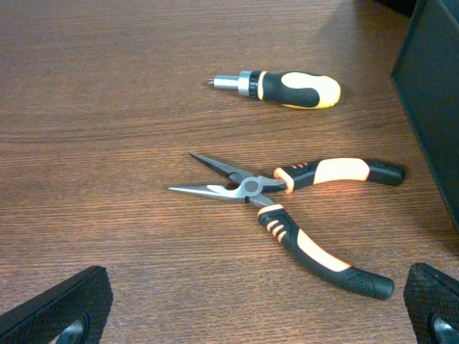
In a straight line, how far is the screwdriver located at (303, 90) from the fingertips? [cm] Digits only.

18.8

